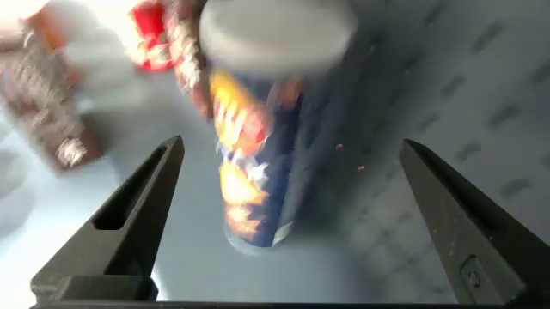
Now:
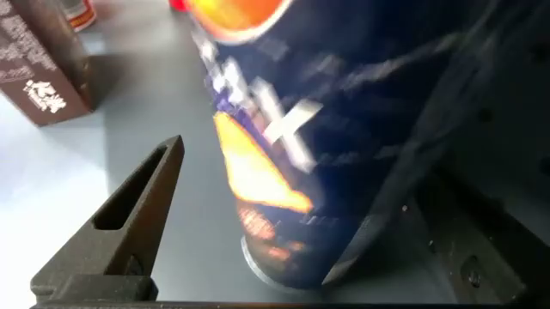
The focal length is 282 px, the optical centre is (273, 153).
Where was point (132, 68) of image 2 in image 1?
[120, 121]
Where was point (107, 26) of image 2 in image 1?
[87, 86]
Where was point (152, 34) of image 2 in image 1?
[128, 91]
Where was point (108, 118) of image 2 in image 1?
[114, 162]
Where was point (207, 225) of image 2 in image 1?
[204, 221]
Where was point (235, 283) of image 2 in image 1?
[229, 251]
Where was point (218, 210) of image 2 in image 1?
[210, 212]
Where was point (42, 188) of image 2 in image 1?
[81, 217]
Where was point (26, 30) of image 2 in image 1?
[68, 112]
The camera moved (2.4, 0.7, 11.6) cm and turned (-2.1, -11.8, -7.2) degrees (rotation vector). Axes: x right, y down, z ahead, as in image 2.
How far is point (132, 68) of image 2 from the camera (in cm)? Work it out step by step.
Same point in image 1: (120, 121)
Lens distortion: small
Without the rotation = (120, 121) rotated by (2.1, 11.8, 7.2) degrees = (193, 99)
Parallax in x = 193 − 132 = 61 px
Pixels from centre = 193 − 273 = -80 px
Depth = (focal length × move right − pixels from centre × move ahead) / parallax = (282 × 2.4 − (-80) × 11.6) / 61 = (676.8 − (-928)) / 61 = 1604.8 / 61 = 26.3 cm
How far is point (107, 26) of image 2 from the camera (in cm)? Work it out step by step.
Same point in image 1: (87, 86)
Lens distortion: small
Without the rotation = (87, 86) rotated by (2.1, 11.8, 7.2) degrees = (169, 65)
Parallax in x = 169 − 107 = 62 px
Pixels from centre = 169 − 273 = -104 px
Depth = (focal length × move right − pixels from centre × move ahead) / parallax = (282 × 2.4 − (-104) × 11.6) / 62 = (676.8 − (-1206.4)) / 62 = 1883.2 / 62 = 30.4 cm
